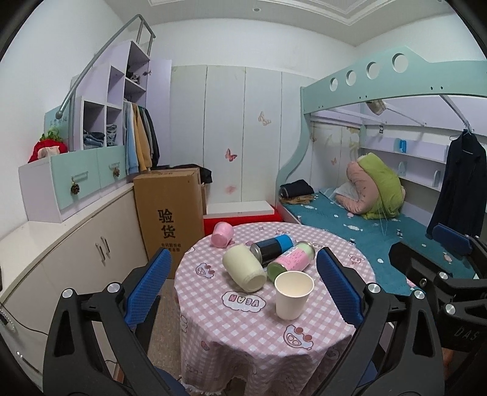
1. Is `depth(the pink cup at (222, 234)) - depth(the white paper cup at (295, 286))` negative or positive?
Positive.
2. To focus on the white paper cup at (295, 286) instead of the pink cup at (222, 234), should a photographer set the lens nearer or farther?
Nearer.
